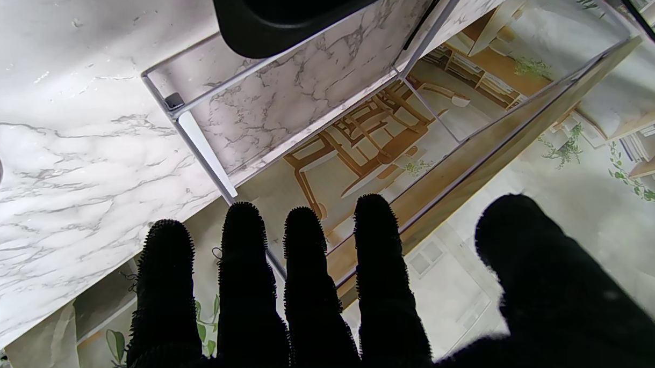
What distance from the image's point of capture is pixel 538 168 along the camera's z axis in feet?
2.75

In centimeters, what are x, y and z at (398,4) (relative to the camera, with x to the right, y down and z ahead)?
(7.9, -20.0, 32.8)

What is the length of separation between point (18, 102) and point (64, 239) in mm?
189

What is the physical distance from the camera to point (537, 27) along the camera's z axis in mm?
1067

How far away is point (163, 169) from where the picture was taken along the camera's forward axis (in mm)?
287

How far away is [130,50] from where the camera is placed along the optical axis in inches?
6.17

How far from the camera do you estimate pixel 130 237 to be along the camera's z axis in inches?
14.72

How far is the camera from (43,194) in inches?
8.00

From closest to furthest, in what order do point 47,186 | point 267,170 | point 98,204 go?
1. point 47,186
2. point 98,204
3. point 267,170

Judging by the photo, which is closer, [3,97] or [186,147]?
[3,97]

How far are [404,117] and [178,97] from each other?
31.17 inches

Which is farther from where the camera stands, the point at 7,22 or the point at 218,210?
the point at 218,210

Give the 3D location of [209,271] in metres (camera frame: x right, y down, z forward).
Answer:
(-0.266, 0.196, 0.652)

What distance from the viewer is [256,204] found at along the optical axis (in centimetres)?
73.4

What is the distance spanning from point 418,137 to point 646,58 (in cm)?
87.2

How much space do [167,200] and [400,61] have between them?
0.43 meters

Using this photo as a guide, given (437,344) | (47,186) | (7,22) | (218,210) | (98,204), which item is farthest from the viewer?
(218,210)

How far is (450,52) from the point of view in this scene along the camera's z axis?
995mm

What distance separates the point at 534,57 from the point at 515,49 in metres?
0.07

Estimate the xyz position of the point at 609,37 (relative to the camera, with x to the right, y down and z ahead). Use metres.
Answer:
(0.995, -0.520, 1.043)

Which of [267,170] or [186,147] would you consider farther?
[267,170]

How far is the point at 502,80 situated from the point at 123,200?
1.07m

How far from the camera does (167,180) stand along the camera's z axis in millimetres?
312
